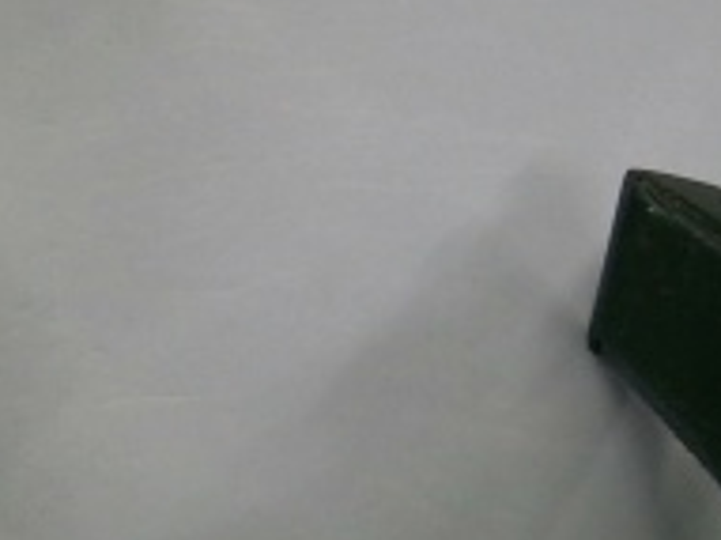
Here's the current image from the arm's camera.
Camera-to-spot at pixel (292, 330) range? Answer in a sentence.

The camera is separated from the spot at pixel (292, 330) by 10.2 centimeters.

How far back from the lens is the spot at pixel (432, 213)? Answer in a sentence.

Seen from the camera, the spot at pixel (432, 213) lies at a depth of 11.2 centimeters.

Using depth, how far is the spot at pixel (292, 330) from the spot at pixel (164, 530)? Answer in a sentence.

The actual distance between the spot at pixel (292, 330) and the spot at pixel (164, 530) is close to 2.8 centimeters.

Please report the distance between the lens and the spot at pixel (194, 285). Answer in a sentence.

The image puts the spot at pixel (194, 285) at a depth of 10.1 centimeters.

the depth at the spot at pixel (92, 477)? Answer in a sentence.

From the viewpoint of this photo, the spot at pixel (92, 477) is 9.0 centimeters away.

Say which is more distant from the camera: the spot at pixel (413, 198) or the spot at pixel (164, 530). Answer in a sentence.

Of the spot at pixel (413, 198) and the spot at pixel (164, 530), the one farther from the camera is the spot at pixel (413, 198).

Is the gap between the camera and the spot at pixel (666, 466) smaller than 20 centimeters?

Yes.

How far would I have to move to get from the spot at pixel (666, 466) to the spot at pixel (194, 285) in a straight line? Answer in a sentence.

From the spot at pixel (666, 466) to the spot at pixel (194, 285) it is 5.9 centimeters.

